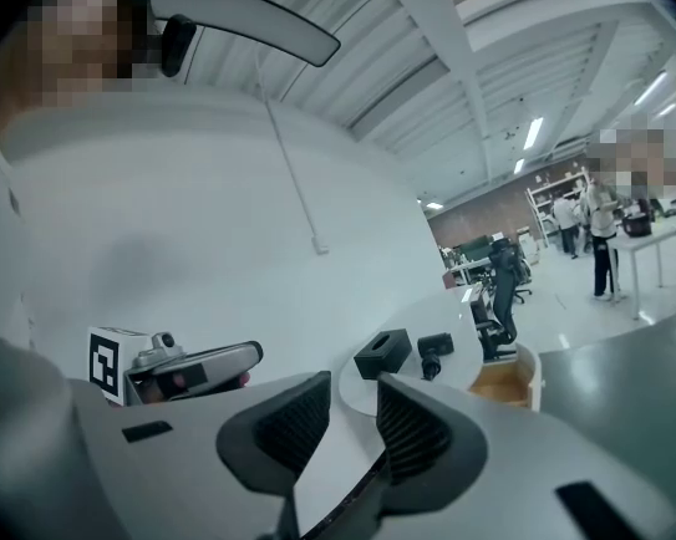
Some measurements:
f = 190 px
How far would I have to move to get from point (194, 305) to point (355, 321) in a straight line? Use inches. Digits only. 29.2
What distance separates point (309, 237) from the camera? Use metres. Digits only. 0.966
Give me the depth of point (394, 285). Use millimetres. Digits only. 1336
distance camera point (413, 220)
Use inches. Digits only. 80.0
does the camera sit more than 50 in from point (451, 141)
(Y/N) Y.
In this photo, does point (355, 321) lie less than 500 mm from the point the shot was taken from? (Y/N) N.
